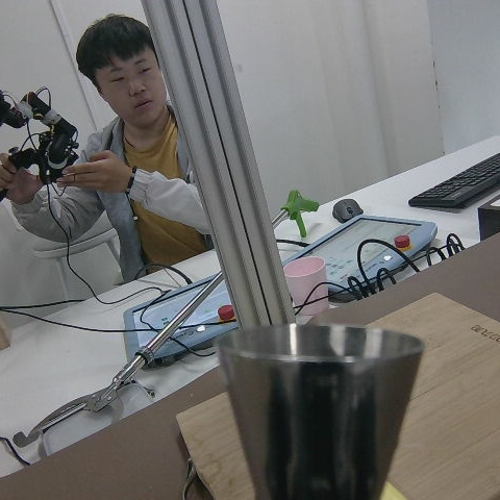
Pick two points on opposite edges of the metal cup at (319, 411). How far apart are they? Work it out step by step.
True size ~ 7.0 cm
Opposite edges: (233, 411), (405, 411)
Size in the image = 405 - 233 = 172 px
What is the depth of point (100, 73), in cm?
118.6
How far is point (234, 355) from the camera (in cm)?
19.2
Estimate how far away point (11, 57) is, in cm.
202.6
